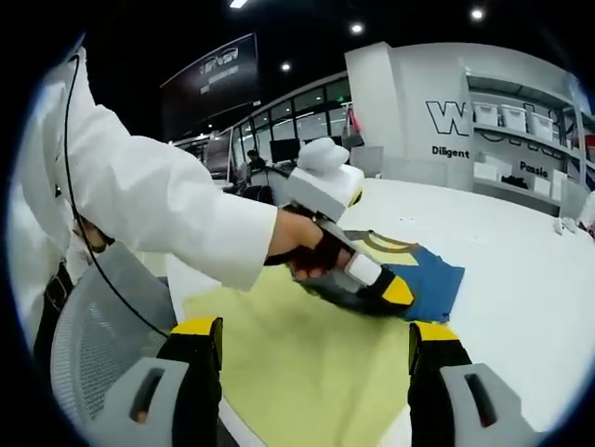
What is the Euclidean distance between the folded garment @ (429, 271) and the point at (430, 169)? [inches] 36.9 in
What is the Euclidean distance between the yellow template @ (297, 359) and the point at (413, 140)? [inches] 109.6 in
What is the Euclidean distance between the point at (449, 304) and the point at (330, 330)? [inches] 6.8 in
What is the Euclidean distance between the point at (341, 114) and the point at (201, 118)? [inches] 129.0 in
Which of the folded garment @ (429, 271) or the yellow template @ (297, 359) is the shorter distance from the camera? the yellow template
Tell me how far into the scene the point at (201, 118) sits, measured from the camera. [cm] 64.8 cm
